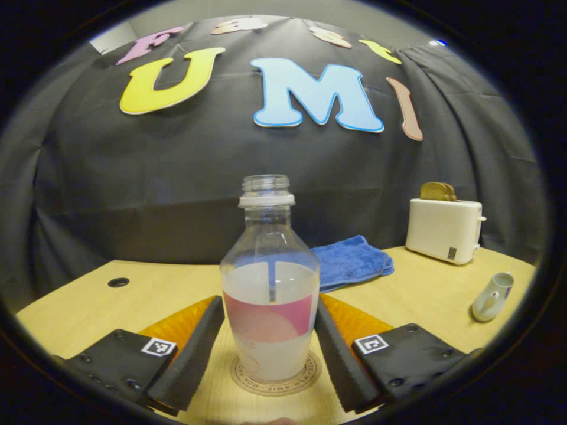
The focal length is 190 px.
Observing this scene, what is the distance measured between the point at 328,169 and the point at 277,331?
44.5 cm

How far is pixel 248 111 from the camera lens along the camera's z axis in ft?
1.371

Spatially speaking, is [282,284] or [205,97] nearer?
[282,284]

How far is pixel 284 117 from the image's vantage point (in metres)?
0.432

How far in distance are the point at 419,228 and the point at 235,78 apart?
0.717m

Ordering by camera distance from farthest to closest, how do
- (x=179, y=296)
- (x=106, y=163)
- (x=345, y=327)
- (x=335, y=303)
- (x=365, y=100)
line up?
(x=365, y=100), (x=106, y=163), (x=179, y=296), (x=335, y=303), (x=345, y=327)

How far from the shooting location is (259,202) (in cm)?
10.5

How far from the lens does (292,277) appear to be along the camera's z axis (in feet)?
0.316

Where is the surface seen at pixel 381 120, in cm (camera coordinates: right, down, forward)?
(33.1, -33.8, 48.5)

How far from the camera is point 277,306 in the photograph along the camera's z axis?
0.297 ft

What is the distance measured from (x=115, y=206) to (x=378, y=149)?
2.605ft

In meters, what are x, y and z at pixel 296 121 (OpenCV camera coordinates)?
(0.041, -0.270, 0.439)

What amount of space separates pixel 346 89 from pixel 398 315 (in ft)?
2.176

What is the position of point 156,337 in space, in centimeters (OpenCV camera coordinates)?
(-6.8, 8.0, 6.4)

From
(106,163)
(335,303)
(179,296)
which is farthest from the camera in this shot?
(106,163)

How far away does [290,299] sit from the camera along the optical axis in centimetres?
9.3

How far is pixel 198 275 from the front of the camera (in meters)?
0.379

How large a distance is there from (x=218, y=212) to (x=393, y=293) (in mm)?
427

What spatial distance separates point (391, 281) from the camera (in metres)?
0.318

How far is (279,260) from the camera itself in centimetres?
9.8

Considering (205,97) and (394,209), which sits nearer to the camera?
(205,97)

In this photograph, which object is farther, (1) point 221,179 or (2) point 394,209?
(2) point 394,209

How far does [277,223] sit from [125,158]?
532 mm
